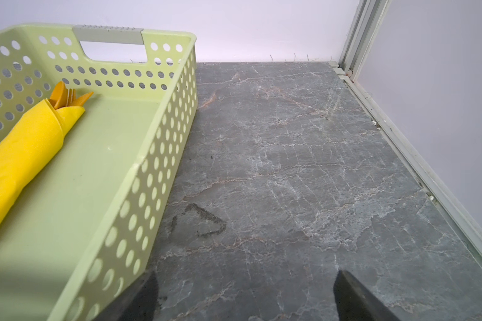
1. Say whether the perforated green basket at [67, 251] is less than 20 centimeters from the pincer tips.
Yes.
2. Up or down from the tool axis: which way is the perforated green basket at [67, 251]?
Down.
